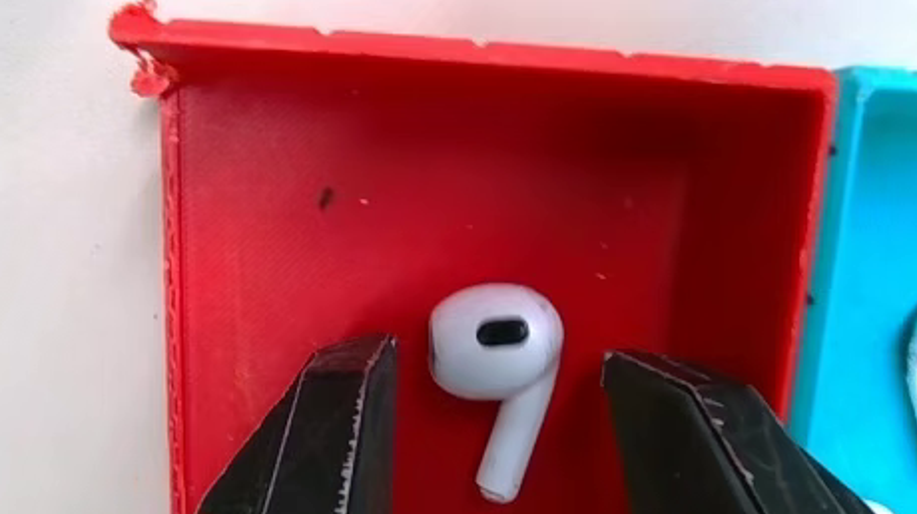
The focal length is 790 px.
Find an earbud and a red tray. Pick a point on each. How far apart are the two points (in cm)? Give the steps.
Earbud: pixel (491, 365), depth ≈ 9.9 cm
Red tray: pixel (248, 222), depth ≈ 10.3 cm
Offset across the image ≈ 3.7 cm
Depth offset = 10.3 − 9.9 = 0.4 cm
Total distance = √(offset across the image² + depth offset²) = √(3.7² + 0.4²) = 3.7 cm
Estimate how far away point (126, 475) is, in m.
0.112
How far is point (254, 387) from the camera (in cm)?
10.7
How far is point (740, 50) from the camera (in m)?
0.112
